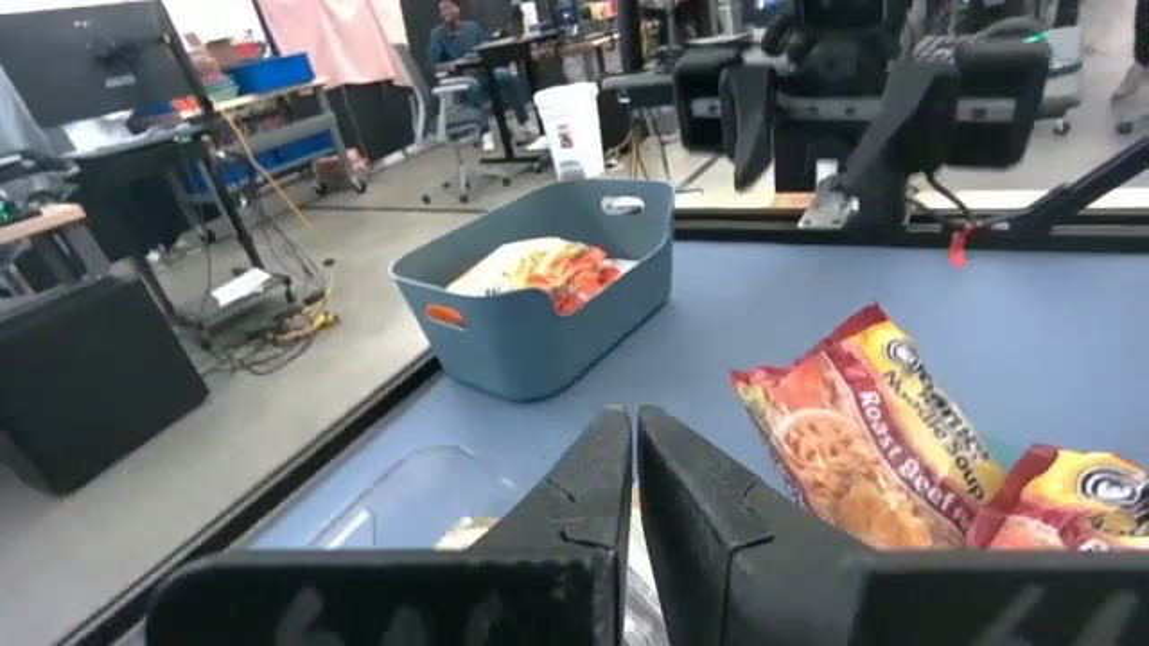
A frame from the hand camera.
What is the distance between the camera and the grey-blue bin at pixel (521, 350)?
48.4 cm.
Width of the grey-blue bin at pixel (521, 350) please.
27.8 cm.
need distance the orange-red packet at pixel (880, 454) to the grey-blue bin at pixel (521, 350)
29.0 cm.
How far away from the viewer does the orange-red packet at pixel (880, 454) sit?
26.5 cm.
